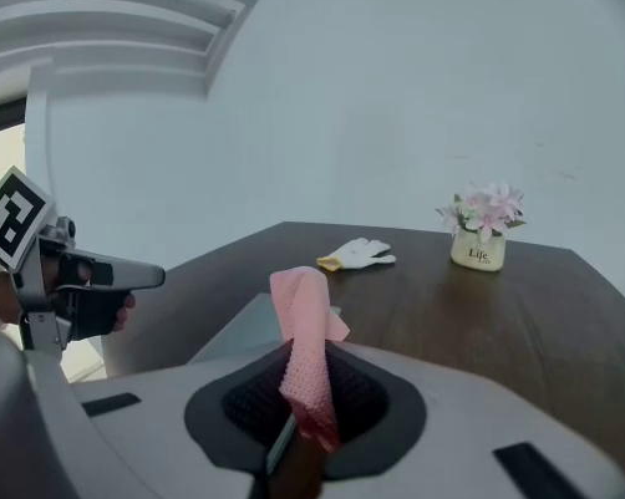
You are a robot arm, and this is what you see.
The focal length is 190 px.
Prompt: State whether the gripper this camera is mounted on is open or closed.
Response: Closed on a pink cloth

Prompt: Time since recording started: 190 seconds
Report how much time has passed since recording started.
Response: 190 seconds

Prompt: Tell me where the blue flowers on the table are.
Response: The flowers on the table are pink, not blue, and they are in a pot on the right.

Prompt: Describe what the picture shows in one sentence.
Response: A gripper holds a pink cloth over a dark wooden table with a glove and a pot of flowers on it, while another gripper is held at the left.

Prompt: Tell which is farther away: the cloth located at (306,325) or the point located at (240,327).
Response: the point located at (240,327)

